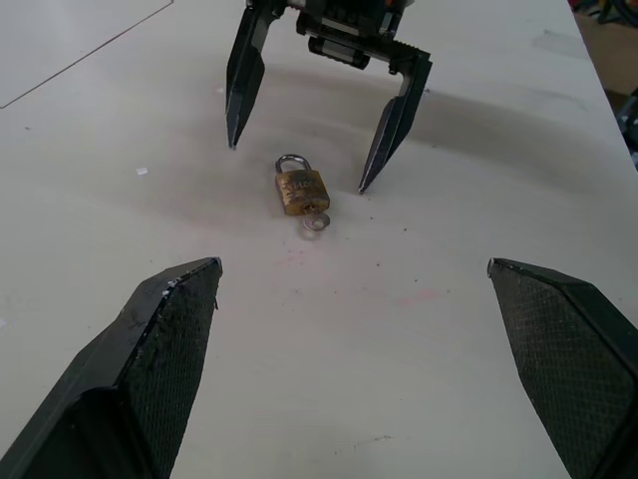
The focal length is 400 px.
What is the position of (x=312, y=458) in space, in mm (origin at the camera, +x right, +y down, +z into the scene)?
(-2, 67, 120)

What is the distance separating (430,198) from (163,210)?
5.39 inches

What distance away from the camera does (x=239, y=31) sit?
0.201 metres

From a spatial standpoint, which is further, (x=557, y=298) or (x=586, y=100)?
(x=586, y=100)

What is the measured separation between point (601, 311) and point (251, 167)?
17.5 cm

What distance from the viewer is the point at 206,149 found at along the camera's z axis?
0.216 meters

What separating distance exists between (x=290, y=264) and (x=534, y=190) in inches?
6.14

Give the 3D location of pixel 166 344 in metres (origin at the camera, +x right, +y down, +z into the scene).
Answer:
(-0.027, 0.018, 0.069)

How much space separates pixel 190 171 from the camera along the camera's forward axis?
20.4 cm

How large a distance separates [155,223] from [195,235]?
0.020m

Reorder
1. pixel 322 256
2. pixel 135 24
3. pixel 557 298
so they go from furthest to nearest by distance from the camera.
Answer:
pixel 135 24 > pixel 322 256 > pixel 557 298

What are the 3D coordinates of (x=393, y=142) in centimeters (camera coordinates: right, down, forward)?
(3.8, -5.1, 20.3)

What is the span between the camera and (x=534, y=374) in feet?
0.267

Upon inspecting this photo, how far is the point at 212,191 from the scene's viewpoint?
0.646 ft

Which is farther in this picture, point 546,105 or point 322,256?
point 546,105

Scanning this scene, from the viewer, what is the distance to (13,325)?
13.9cm

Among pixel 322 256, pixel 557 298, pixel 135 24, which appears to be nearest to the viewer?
pixel 557 298

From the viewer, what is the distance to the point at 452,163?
23.6cm

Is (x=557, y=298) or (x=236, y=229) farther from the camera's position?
(x=236, y=229)

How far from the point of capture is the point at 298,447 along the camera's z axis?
0.395 ft

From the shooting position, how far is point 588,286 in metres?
0.075

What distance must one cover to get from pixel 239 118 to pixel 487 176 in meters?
0.147

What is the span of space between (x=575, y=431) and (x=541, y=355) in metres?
0.015
